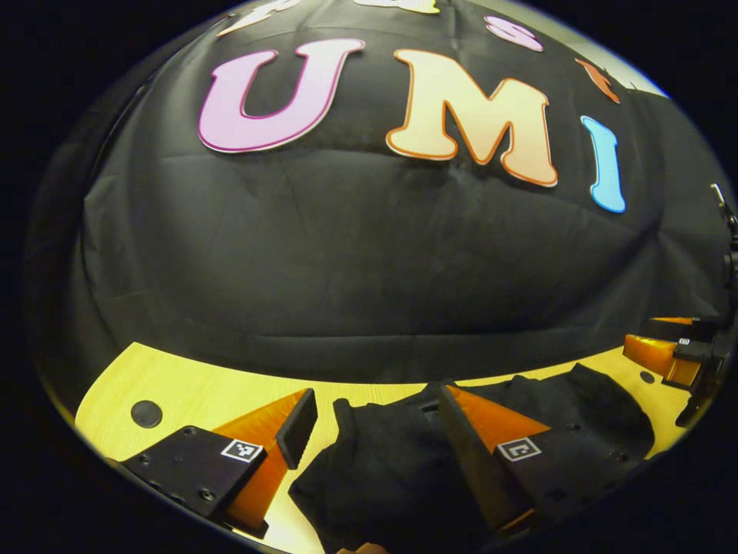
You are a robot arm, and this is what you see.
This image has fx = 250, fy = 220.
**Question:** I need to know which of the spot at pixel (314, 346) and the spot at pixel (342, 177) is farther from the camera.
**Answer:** the spot at pixel (314, 346)

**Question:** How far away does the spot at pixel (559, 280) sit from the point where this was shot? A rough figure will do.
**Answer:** 413 millimeters

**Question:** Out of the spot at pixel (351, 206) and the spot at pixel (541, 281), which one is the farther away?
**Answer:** the spot at pixel (541, 281)

